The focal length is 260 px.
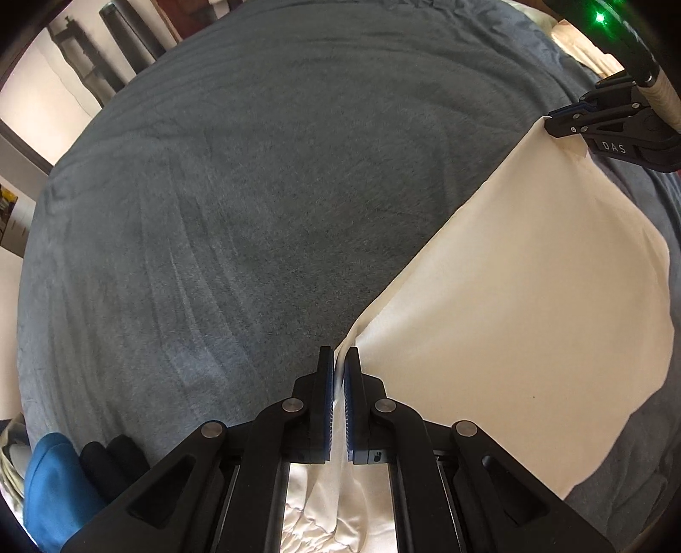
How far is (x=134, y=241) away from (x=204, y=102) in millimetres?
217

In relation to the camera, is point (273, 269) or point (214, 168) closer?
point (273, 269)

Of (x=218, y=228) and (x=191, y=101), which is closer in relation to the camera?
(x=218, y=228)

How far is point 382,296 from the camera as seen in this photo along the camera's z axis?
5.60 inches

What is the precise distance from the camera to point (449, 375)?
0.407 ft

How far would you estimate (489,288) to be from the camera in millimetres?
134

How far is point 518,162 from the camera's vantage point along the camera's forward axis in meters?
0.15

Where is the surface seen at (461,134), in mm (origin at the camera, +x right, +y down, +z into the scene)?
(106, -132, 175)

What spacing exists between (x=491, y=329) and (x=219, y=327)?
0.17 m

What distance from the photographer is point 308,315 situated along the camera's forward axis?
0.15 metres

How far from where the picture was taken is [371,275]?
0.15 meters

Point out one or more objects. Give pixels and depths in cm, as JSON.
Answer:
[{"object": "blue-grey bed", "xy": [255, 191], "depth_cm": 18.7}, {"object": "cream pants", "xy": [510, 306], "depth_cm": 13.0}]

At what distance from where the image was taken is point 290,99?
0.22 metres

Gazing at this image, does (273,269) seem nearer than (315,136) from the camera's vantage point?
Yes

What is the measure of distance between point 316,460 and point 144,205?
0.944 ft

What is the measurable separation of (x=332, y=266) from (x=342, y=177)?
70 mm

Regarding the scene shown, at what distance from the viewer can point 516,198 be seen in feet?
0.46

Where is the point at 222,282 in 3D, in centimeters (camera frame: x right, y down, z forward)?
(-7.9, -0.5, 16.9)
